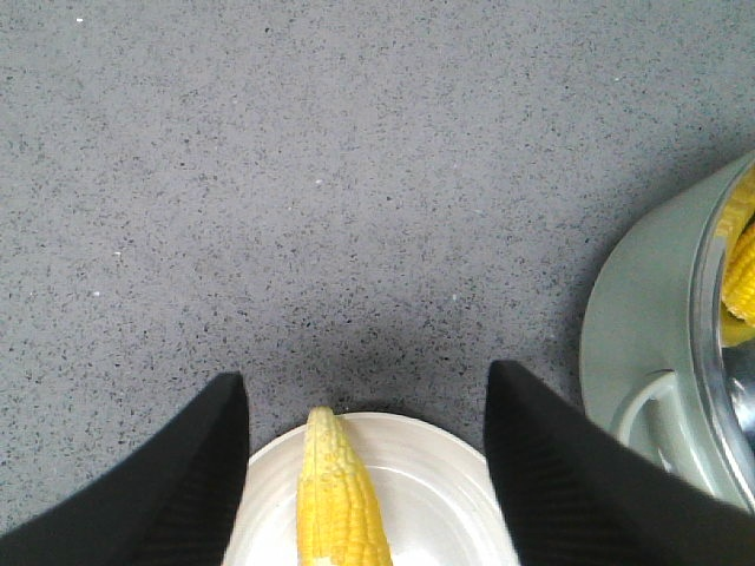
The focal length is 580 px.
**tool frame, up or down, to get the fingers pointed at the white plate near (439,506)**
You'd move down.

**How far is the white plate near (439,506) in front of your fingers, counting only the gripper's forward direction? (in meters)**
0.153 m.

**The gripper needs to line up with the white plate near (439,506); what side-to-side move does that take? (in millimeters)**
My estimate is 45 mm to the right.

